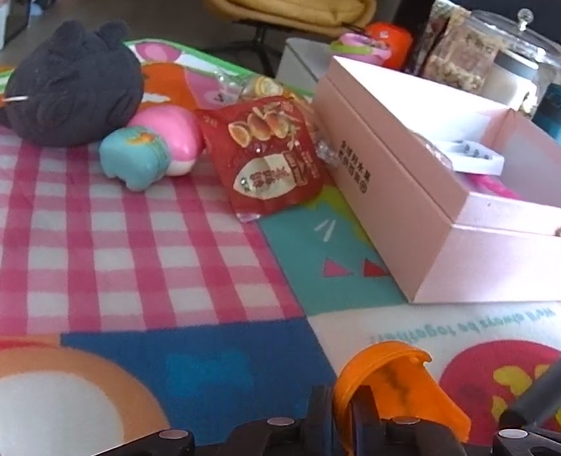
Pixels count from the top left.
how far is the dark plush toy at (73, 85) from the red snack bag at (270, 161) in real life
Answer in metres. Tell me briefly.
Straight line: 0.123 metres.

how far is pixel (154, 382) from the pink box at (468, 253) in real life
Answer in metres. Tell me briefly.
Straight line: 0.159 metres.

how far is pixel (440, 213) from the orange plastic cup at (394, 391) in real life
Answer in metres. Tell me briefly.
Straight line: 0.113 metres.

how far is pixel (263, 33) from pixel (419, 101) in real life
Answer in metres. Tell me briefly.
Straight line: 1.956 metres.

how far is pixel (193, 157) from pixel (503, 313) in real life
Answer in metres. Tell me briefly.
Straight line: 0.198 metres.

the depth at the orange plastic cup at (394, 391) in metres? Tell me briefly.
Close to 0.137 metres.

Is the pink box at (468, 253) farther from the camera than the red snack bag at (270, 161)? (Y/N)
N.

